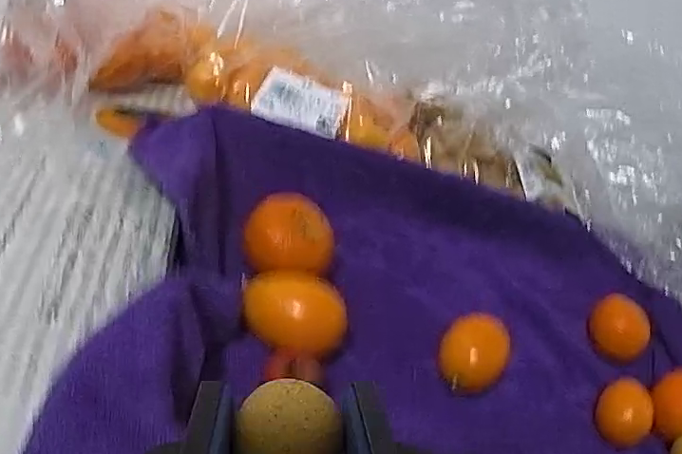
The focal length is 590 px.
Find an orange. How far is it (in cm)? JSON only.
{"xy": [477, 343], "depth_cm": 24.4}
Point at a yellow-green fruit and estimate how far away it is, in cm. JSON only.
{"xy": [287, 428], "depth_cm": 10.8}
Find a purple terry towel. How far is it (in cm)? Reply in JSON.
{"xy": [429, 248], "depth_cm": 33.5}
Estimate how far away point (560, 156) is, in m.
0.382
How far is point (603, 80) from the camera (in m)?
0.379
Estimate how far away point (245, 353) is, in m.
0.229
